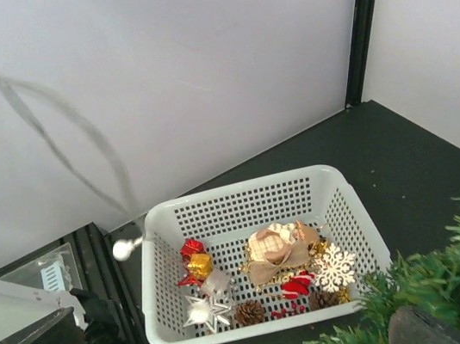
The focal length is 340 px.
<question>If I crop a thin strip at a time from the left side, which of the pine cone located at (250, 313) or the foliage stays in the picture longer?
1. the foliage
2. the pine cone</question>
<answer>1</answer>
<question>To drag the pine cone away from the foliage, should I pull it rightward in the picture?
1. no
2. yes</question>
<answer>1</answer>
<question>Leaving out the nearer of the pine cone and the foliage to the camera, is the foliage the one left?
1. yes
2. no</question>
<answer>2</answer>
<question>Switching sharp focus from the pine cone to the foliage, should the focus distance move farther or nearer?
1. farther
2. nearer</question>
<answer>2</answer>
